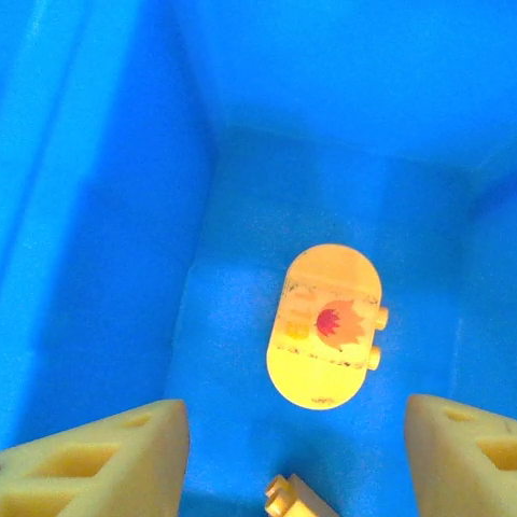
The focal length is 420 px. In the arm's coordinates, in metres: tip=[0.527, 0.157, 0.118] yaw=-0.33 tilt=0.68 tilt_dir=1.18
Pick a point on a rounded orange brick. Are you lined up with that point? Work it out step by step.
Rounded orange brick: pixel (324, 324)
Going straight down, the gripper lands at: (289, 396)
Error right in the picture: about 0.013 m
Error up in the picture: about 0.026 m
Picture right, in the arm's axes = (cos(yaw), sin(yaw)) = (cos(-0.33), sin(-0.33)) = (0.946, -0.324)
Picture up, in the arm's axes = (-sin(yaw), cos(yaw)) = (0.324, 0.946)
Move = error right * picture right + error up * picture up = 0.013 * (0.946, -0.324) + 0.026 * (0.324, 0.946) = (0.021, 0.020) m
New position = tip + move = (0.527, 0.157) + (0.021, 0.020) = (0.548, 0.177) m
Length of the move = sqrt(0.021^2 + 0.020^2) = 0.029 m
Lined up (within 0.02 m)? 0.029 >= 0.02, so no
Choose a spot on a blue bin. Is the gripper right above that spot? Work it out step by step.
Blue bin: pixel (110, 215)
Going straight down, the gripper lands at: (289, 396)
Error right in the picture: about -0.046 m
Error up in the picture: about 0.048 m
Picture right, in the arm's axes = (cos(yaw), sin(yaw)) = (cos(-0.33), sin(-0.33)) = (0.946, -0.324)
Picture up, in the arm's axes = (-sin(yaw), cos(yaw)) = (0.324, 0.946)
Move = error right * picture right + error up * picture up = -0.046 * (0.946, -0.324) + 0.048 * (0.324, 0.946) = (-0.028, 0.060) m
New position = tip + move = (0.527, 0.157) + (-0.028, 0.060) = (0.499, 0.217) m
Length of the move = sqrt((-0.028)^2 + 0.060^2) = 0.066 m
Lined up (within 0.02 m)? 0.066 >= 0.02, so no
